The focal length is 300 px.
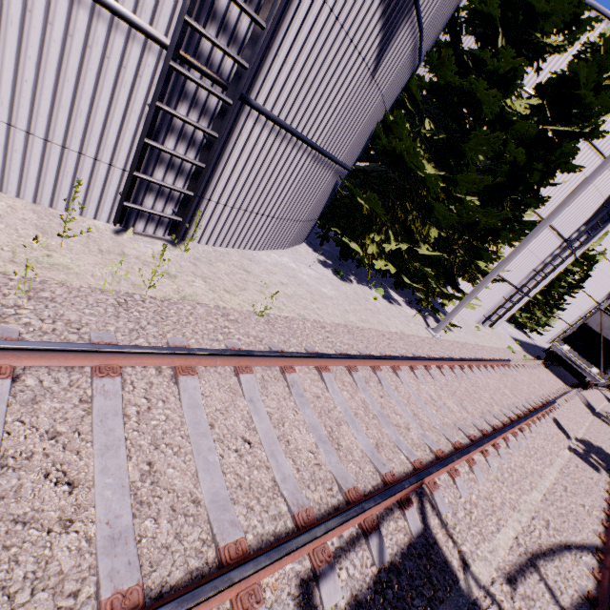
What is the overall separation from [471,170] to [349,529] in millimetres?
10384

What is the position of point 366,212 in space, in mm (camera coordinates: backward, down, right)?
(-9328, -2842, 1880)

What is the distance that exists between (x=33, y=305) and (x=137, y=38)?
3.51 m

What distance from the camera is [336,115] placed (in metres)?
6.45

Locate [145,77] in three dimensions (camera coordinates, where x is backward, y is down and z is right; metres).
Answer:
(-4.14, -3.08, -2.17)

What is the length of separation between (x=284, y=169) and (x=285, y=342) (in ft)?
12.4

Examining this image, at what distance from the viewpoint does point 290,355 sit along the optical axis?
448 centimetres

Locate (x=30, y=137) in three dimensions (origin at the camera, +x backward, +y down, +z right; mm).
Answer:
(-4031, -2211, -3634)

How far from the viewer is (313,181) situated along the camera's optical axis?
300 inches

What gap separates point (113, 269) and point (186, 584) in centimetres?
386

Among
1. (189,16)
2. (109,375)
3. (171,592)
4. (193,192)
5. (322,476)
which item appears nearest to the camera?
(171,592)

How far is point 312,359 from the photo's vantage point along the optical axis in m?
4.89

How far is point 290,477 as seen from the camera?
3.22 metres

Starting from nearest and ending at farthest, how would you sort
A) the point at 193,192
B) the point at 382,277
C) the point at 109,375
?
the point at 109,375 < the point at 193,192 < the point at 382,277

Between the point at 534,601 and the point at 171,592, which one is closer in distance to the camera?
the point at 171,592

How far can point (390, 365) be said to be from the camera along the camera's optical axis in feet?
21.4

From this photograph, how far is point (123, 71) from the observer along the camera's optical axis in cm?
400

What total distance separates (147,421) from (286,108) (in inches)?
214

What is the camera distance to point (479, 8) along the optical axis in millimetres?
8195

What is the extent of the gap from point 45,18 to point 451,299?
44.8 ft

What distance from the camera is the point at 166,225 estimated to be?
5.70 meters

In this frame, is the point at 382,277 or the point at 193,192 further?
the point at 382,277

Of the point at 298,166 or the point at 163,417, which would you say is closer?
the point at 163,417
